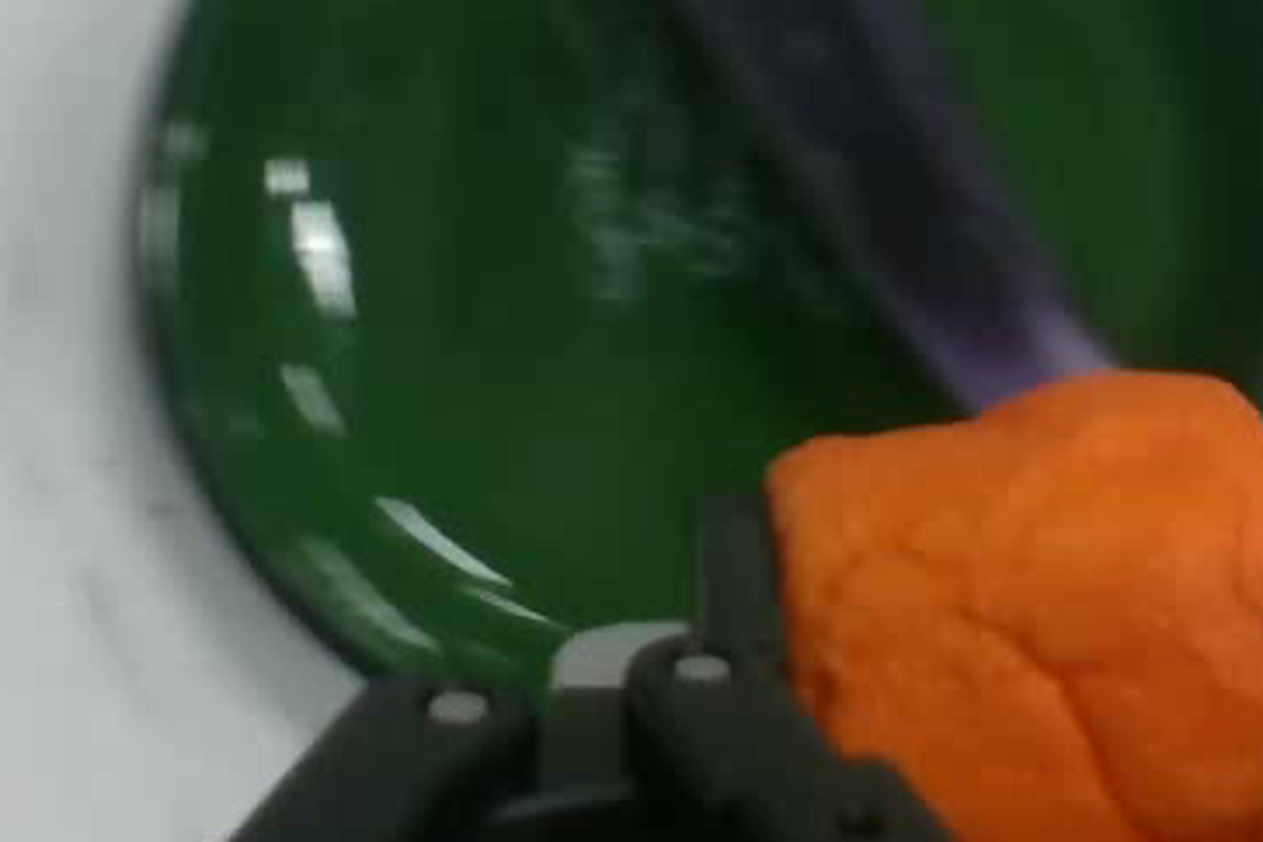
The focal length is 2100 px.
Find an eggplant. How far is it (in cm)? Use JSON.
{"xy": [840, 74], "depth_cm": 36.1}
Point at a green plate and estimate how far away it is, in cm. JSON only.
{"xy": [332, 426], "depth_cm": 38.5}
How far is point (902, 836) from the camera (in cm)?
10.8
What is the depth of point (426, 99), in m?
0.40
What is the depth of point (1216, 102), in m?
0.37
